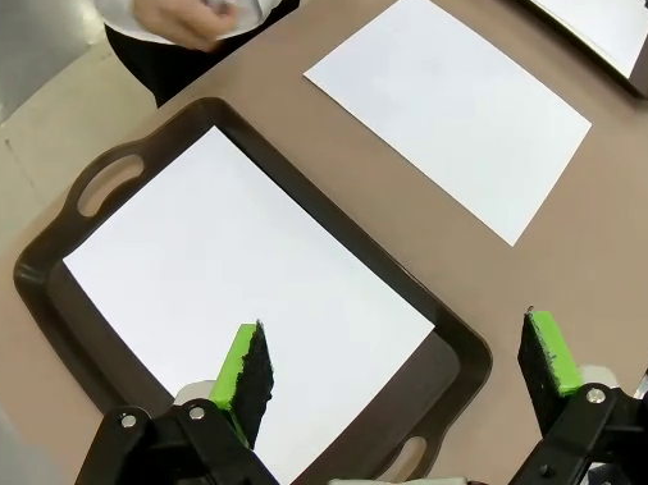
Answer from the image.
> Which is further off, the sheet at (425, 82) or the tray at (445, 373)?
It's the sheet.
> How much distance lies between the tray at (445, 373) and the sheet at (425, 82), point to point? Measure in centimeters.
approx 31.9 centimeters
